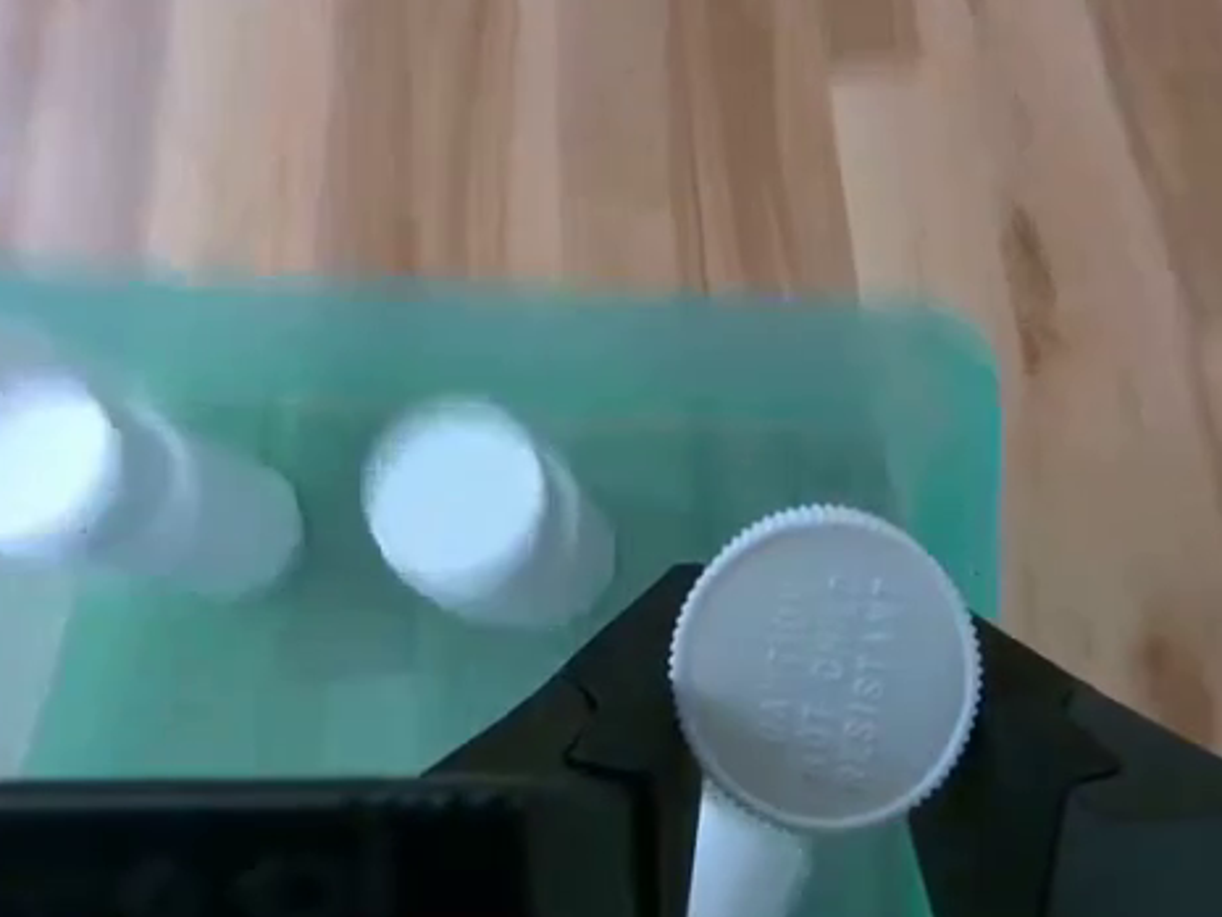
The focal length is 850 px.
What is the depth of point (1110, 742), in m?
0.064
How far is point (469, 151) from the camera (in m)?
0.303
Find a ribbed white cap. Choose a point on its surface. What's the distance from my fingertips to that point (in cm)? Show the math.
Where the fingertips would meet: at (802, 615), depth ≈ 11.0 cm
Ribbed white cap: at (697, 676), depth ≈ 7.3 cm
Ahead = object depth − fingertip depth = 7.3 − 11.0 = -3.7 cm
Right of the fingertips ≈ -1.2 cm
Down from the fingertips ≈ -0.1 cm
Total distance = √(ahead² + right² + down²) = √((-3.7)² + (-1.2)² + (-0.1)²) = 3.9 cm
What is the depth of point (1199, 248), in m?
0.270
